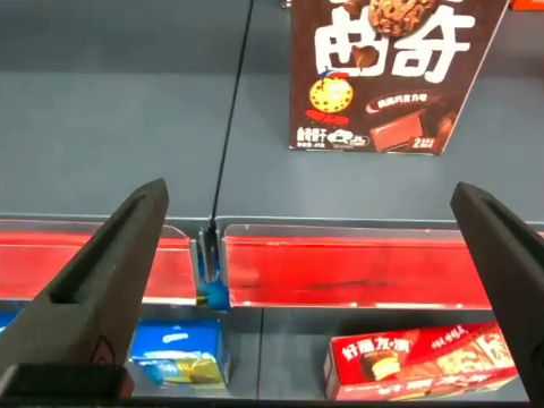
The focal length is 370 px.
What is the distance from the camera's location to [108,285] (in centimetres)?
8.0

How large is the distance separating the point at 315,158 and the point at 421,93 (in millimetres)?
75

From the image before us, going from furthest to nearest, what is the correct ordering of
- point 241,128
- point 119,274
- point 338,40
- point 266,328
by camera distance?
point 266,328 > point 241,128 > point 338,40 > point 119,274

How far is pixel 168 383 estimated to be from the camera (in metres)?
0.554

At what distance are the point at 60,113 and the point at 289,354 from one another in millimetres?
486

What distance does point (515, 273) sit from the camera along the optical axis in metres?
0.086

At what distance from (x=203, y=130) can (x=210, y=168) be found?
35mm

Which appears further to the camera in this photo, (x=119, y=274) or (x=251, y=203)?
(x=251, y=203)

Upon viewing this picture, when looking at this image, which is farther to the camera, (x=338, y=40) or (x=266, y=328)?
(x=266, y=328)

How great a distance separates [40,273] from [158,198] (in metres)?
0.171

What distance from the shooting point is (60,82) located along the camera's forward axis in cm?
28.9

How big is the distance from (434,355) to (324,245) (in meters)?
0.370

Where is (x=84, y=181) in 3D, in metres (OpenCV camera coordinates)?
(-0.115, -0.014, 0.231)

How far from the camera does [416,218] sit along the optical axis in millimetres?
212

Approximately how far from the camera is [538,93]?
0.920 ft

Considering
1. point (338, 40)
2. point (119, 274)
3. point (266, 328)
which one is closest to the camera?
point (119, 274)

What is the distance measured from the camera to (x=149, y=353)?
0.491 m

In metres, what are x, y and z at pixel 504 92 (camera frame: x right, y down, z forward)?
(0.184, -0.088, 0.282)

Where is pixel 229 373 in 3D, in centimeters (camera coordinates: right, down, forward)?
(-6.7, 26.8, 58.6)

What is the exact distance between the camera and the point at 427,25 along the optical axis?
7.35 inches

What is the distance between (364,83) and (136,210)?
15.9cm

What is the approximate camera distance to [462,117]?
0.265m

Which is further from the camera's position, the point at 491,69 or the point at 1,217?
the point at 491,69
